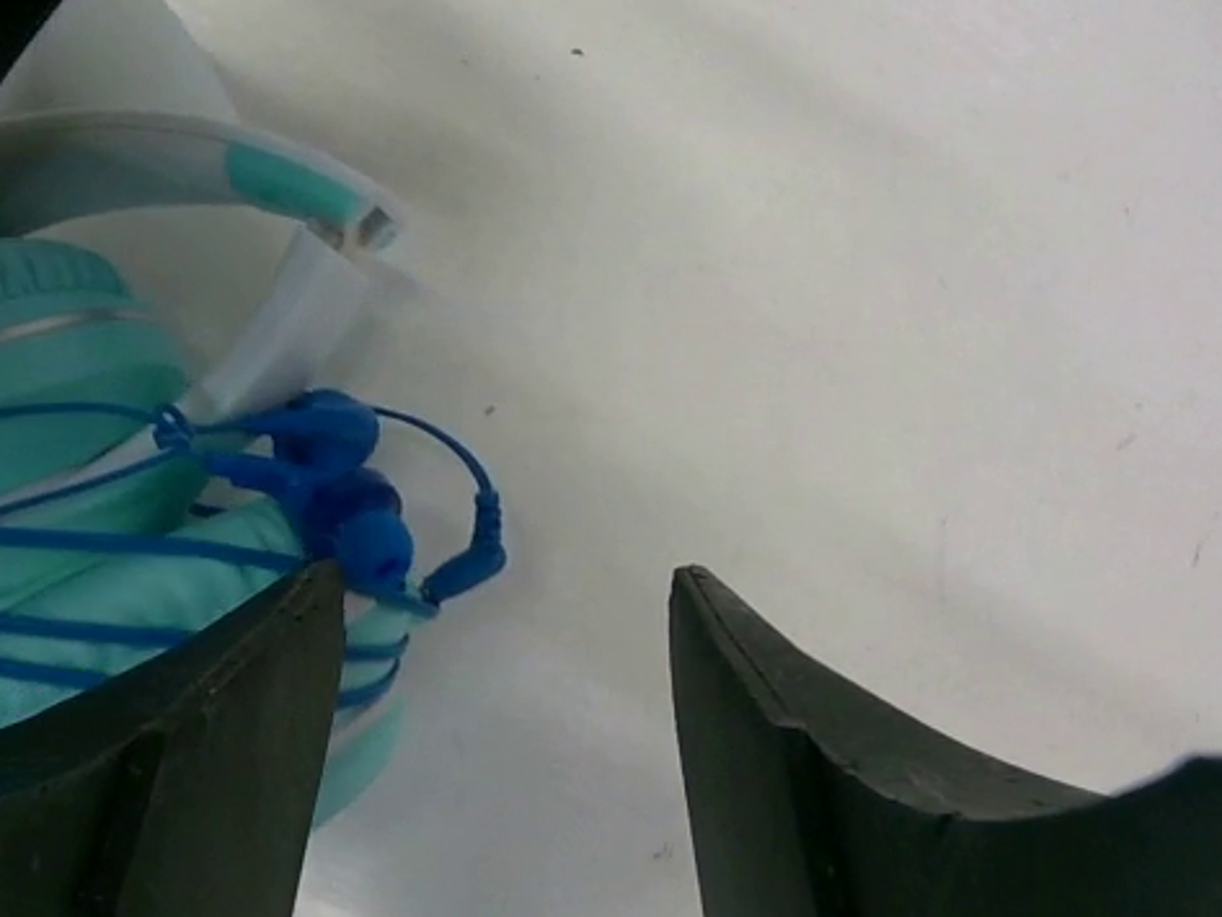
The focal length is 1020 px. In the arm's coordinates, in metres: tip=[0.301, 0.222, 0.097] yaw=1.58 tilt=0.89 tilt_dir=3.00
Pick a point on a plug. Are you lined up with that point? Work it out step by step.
Plug: at (486, 530)
Going straight down, the gripper lands at: (453, 544)
Offset right in the image ~ 0.007 m
Offset up in the image ~ 0.003 m
Image right, in the arm's axes = (cos(yaw), sin(yaw)) = (cos(1.58), sin(1.58)) = (-0.009, 1.000)
Image up, in the arm's axes = (-sin(yaw), cos(yaw)) = (-1.000, -0.009)
Move = offset right * image right + offset up * image up = 0.007 * (-0.009, 1.000) + 0.003 * (-1.000, -0.009) = (-0.003, 0.007) m
Goal = tip + move = (0.301, 0.222) + (-0.003, 0.007) = (0.298, 0.229) m
Distance to move = sqrt((-0.003)**2 + 0.007**2) = 0.008 m
Lined up (within 0.02 m)? 0.008 < 0.02, so yes
